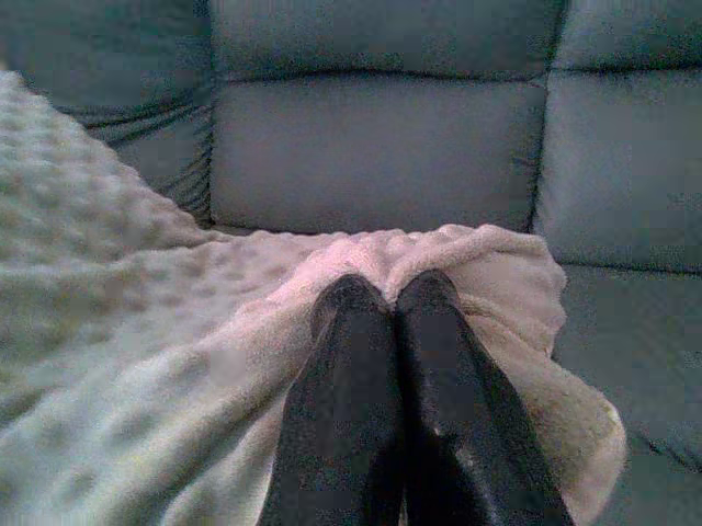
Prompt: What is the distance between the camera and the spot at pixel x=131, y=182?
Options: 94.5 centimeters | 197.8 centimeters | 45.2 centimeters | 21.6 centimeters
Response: 21.6 centimeters

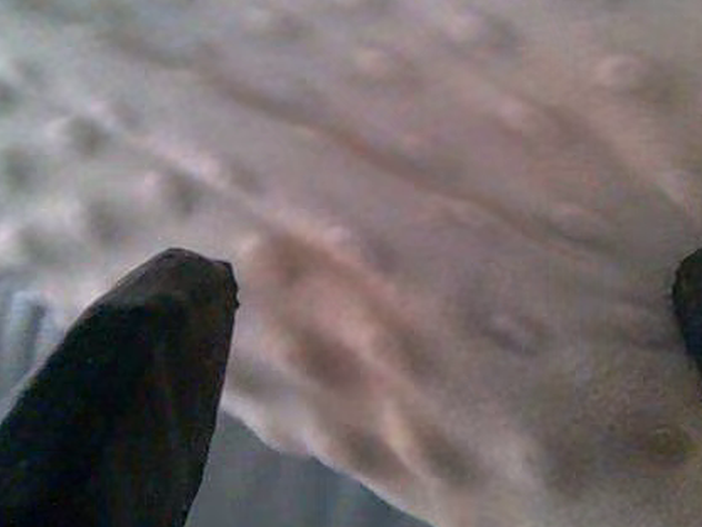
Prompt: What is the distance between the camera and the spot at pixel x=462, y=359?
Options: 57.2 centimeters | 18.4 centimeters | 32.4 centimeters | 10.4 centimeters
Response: 10.4 centimeters

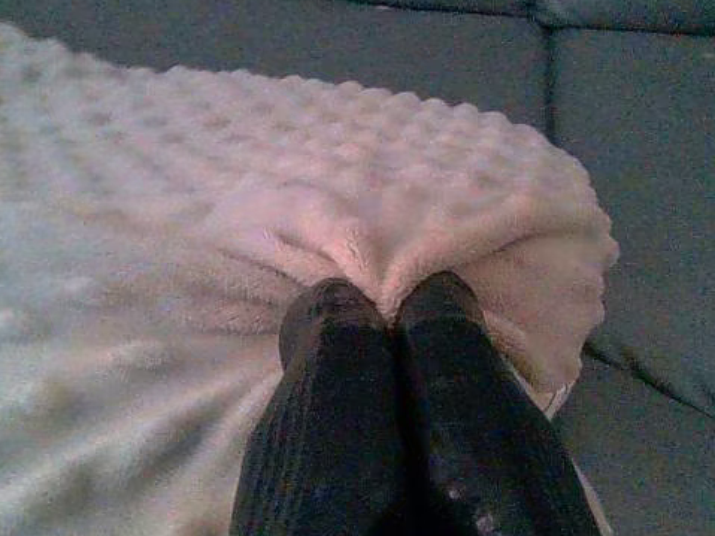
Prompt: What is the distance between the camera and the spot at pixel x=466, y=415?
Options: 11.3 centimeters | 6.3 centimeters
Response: 6.3 centimeters

